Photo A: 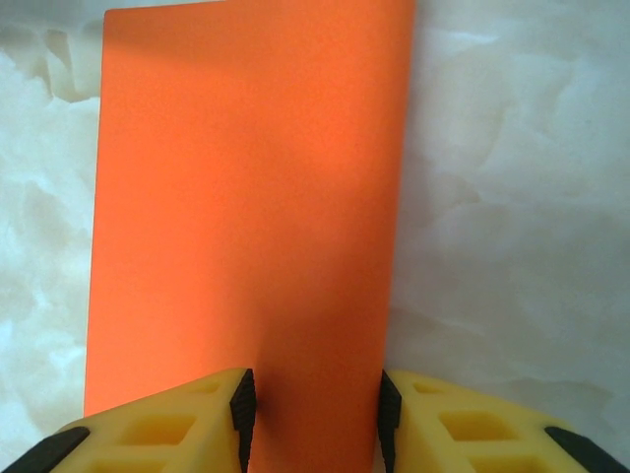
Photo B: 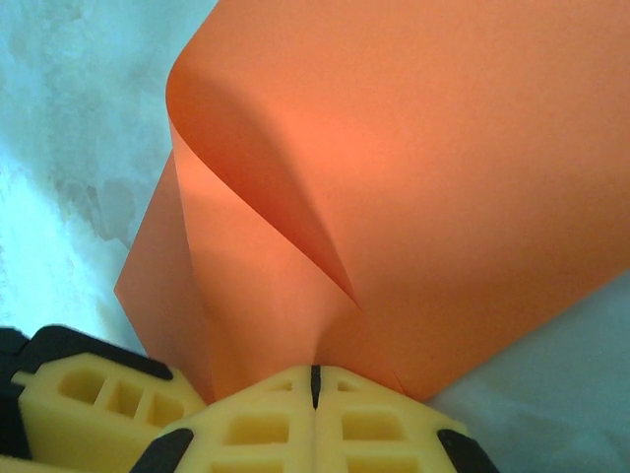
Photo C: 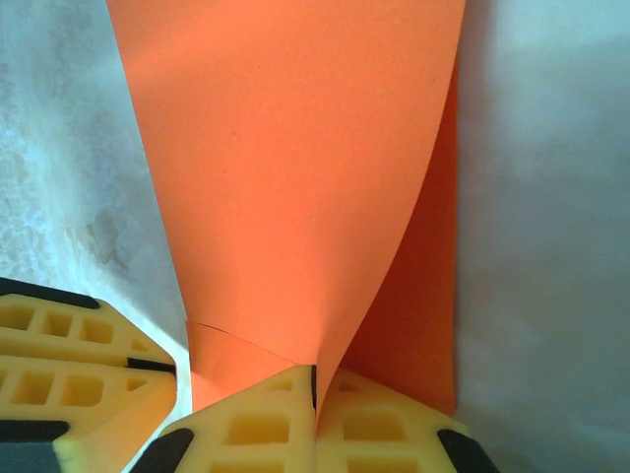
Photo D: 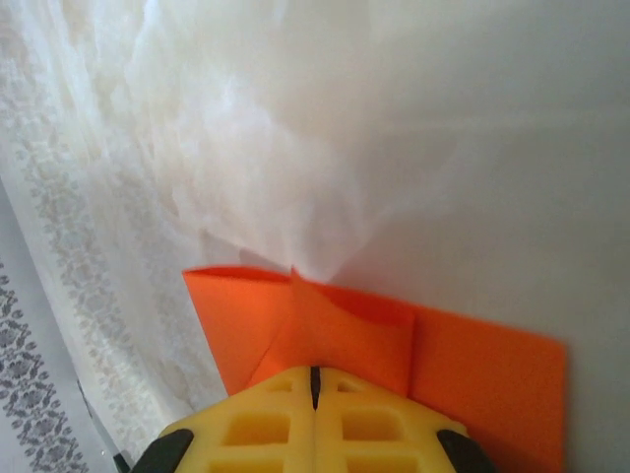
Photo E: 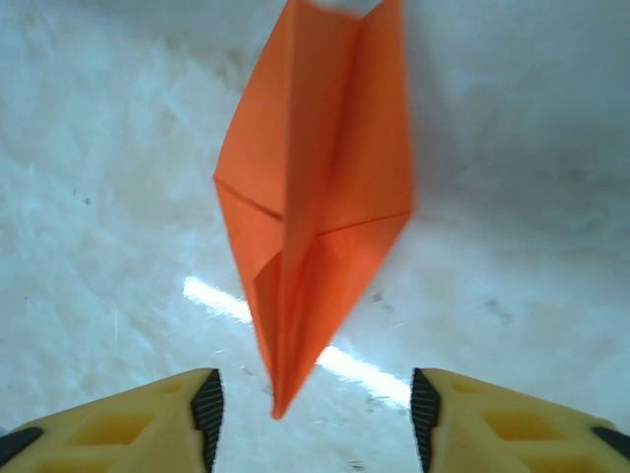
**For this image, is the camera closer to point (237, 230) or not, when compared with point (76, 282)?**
Yes

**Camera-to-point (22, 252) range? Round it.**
24 centimeters

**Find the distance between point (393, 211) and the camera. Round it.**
17 centimeters

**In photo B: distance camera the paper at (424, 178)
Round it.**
7 centimeters

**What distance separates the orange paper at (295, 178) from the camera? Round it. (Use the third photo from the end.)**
9 centimeters

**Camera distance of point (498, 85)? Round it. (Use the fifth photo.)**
17 centimeters

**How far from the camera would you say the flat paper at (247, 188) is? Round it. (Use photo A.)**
10 centimeters

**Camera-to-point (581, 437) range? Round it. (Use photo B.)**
6 centimeters

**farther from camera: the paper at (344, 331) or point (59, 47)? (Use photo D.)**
Point (59, 47)

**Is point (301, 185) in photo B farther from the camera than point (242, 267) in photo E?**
No

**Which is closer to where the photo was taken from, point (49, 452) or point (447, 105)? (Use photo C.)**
Point (447, 105)

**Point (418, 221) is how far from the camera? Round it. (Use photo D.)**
6 centimeters

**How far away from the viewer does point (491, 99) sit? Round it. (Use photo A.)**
8 centimeters

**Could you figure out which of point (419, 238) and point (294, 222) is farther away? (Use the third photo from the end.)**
Point (294, 222)

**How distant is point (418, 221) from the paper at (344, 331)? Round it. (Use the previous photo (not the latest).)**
3 centimeters

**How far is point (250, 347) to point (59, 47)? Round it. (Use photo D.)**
15 centimeters

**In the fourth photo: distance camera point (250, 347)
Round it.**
11 centimeters

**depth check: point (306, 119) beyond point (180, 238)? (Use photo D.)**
No

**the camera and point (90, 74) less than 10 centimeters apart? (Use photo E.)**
No

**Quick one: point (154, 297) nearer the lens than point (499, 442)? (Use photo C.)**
No

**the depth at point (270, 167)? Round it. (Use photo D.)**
8 centimeters

